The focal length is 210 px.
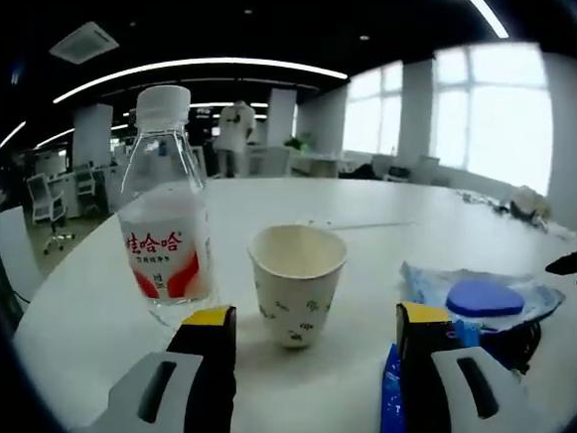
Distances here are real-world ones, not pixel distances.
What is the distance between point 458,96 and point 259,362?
3.068 metres

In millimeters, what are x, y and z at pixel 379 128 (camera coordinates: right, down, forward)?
(1577, -1564, 3248)

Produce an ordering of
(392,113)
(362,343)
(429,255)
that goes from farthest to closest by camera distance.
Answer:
1. (392,113)
2. (429,255)
3. (362,343)

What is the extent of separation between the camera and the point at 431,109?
2126 mm

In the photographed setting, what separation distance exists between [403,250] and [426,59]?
3387mm

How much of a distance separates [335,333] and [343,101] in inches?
199.86

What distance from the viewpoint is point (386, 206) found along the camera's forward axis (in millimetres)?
573

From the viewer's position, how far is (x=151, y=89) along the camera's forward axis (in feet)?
0.251

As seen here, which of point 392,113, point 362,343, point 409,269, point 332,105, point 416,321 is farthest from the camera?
point 332,105

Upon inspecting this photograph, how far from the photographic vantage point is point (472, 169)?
1.701m

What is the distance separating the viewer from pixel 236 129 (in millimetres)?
2285

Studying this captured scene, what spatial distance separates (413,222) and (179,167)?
49.4 centimetres

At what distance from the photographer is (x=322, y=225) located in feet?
1.312

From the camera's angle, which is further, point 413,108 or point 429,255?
point 413,108

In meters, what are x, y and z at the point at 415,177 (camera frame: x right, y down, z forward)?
(1.369, -0.434, 1.970)

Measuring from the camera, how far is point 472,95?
1468mm

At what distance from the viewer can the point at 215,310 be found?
0.326 ft

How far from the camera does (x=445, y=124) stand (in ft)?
6.489

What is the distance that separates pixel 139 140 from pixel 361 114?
438.5cm

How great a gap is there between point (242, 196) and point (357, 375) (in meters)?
0.541

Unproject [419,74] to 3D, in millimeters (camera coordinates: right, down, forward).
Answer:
(1875, -2138, 2161)

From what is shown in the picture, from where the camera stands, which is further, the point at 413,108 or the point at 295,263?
the point at 413,108
